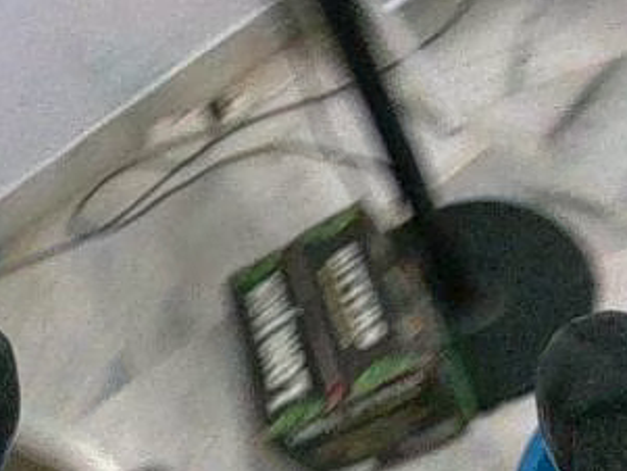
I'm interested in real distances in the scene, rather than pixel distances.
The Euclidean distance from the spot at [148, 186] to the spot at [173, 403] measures 43.6 cm.
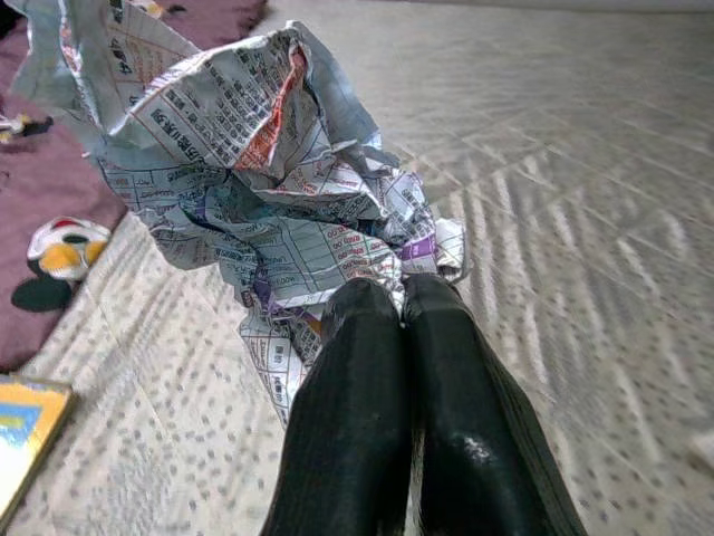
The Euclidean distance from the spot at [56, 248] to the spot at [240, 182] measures 53.7 cm.
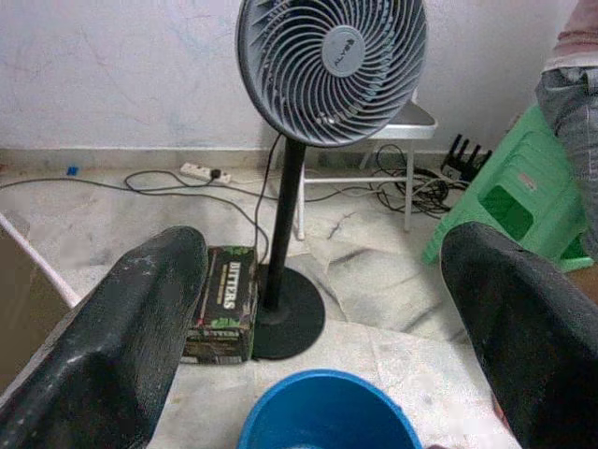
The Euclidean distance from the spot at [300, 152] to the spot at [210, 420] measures 57.6 cm.
